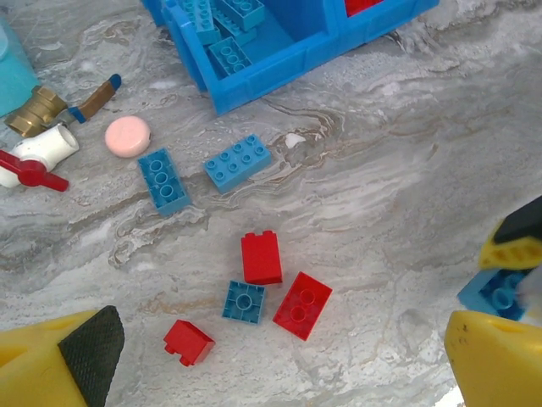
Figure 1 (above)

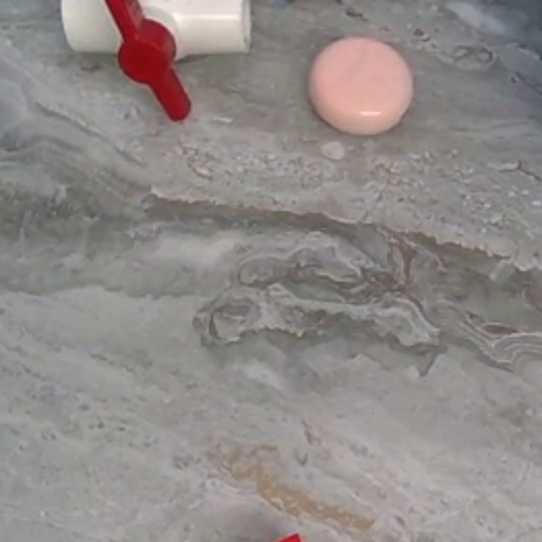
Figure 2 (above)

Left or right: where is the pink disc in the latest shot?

right

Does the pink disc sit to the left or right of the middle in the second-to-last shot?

left

